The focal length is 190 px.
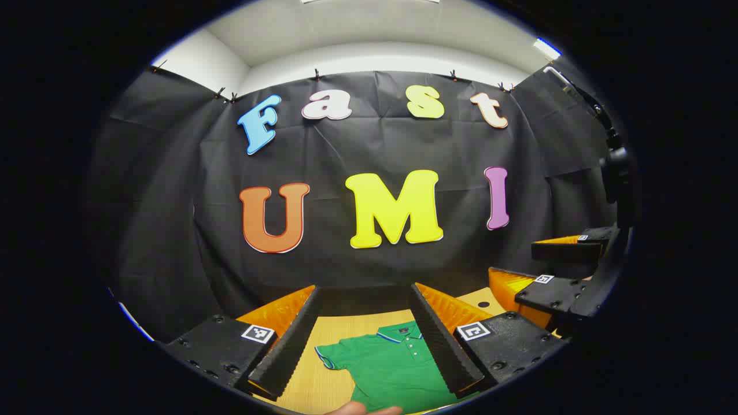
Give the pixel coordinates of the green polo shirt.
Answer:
(393, 363)

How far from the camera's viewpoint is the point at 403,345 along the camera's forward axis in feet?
1.242

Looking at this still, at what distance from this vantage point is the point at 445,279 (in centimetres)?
63.3

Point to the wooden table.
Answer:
(323, 375)

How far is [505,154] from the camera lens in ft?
1.889

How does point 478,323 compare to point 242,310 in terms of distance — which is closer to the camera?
point 478,323

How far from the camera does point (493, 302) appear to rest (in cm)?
50.3

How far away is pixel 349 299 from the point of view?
1.972 feet

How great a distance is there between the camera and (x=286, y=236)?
60.8 cm

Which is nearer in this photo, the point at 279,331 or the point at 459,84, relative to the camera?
the point at 279,331

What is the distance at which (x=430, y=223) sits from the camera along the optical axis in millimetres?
630

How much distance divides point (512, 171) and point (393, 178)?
50.8 cm

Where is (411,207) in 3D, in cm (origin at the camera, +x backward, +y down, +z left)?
(-63.0, 0.1, -14.8)

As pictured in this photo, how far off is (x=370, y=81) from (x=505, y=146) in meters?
0.666

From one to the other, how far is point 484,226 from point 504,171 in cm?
27.5

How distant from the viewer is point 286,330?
7.0 centimetres

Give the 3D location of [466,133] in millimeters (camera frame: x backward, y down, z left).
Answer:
(-635, -350, -402)

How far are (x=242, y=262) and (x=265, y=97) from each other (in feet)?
2.787

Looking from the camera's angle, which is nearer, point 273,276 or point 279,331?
point 279,331
